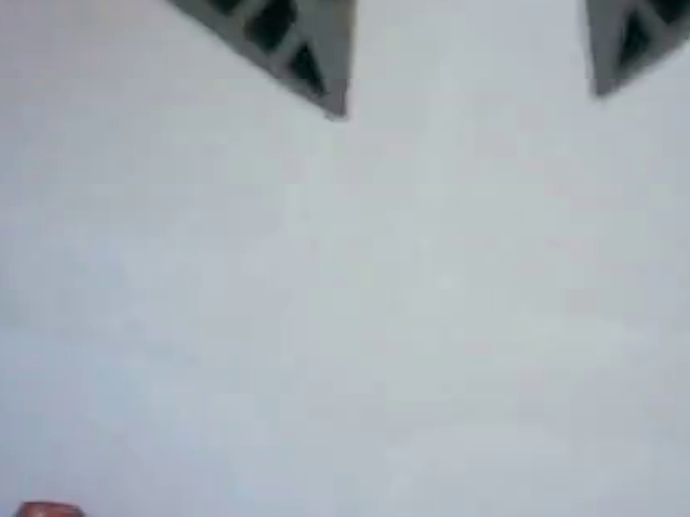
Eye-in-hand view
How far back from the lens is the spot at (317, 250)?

Roughly 23.4 cm.

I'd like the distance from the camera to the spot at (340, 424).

Roughly 25.3 cm.

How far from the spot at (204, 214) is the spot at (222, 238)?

Roughly 1.0 cm.

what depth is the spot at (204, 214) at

Roughly 23.0 cm.

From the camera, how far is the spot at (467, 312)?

Roughly 24.0 cm.

